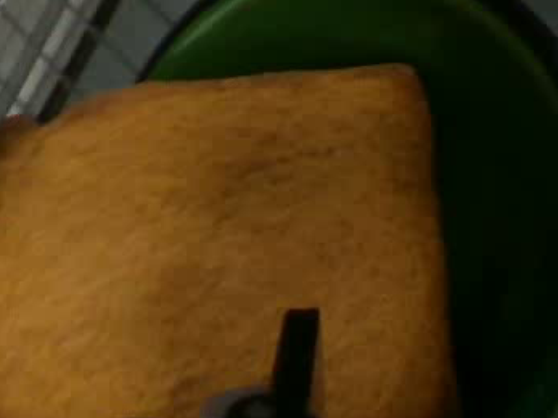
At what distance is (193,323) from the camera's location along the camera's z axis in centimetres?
26.1

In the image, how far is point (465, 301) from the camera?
256 mm

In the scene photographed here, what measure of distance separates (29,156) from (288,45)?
0.075 meters

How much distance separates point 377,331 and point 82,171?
8.8 cm

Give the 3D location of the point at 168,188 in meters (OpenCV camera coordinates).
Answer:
(-0.029, -0.005, 0.262)

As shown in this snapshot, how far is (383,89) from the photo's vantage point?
0.259 m

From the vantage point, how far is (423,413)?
25.3cm

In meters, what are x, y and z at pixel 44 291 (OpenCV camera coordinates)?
(-0.061, 0.021, 0.261)

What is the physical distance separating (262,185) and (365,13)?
54 mm

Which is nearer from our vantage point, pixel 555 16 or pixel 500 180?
pixel 500 180

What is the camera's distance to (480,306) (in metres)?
0.251

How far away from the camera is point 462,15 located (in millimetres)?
226

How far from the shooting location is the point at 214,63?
0.894 feet

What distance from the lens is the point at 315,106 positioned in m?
0.261

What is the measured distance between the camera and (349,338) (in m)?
0.256

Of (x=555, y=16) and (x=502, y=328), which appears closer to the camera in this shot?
(x=502, y=328)

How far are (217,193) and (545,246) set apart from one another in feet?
0.289

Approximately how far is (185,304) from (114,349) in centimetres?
2.1

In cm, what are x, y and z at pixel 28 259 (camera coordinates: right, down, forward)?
(-6.5, 1.3, 26.2)
